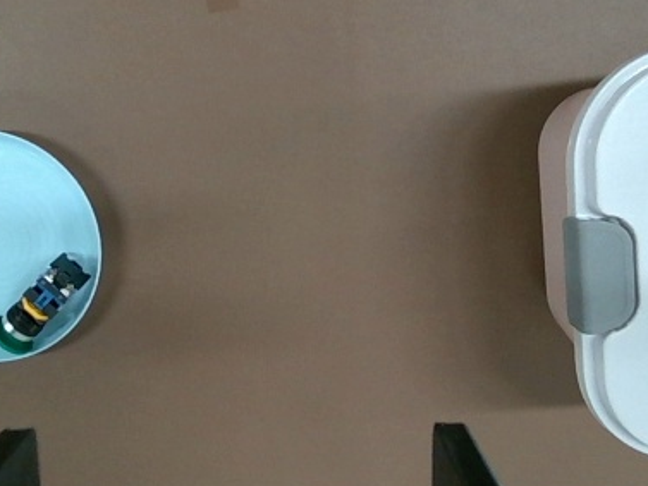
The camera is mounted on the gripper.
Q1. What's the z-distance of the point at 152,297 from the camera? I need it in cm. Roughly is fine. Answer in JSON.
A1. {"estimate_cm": 54}

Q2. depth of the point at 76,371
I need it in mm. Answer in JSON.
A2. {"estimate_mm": 550}

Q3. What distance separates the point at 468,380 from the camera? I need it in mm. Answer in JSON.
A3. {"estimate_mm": 557}

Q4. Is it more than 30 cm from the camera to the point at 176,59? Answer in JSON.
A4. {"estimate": true}

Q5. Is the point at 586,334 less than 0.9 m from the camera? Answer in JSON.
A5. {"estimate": true}

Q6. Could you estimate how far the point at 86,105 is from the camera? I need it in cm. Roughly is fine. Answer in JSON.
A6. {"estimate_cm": 50}

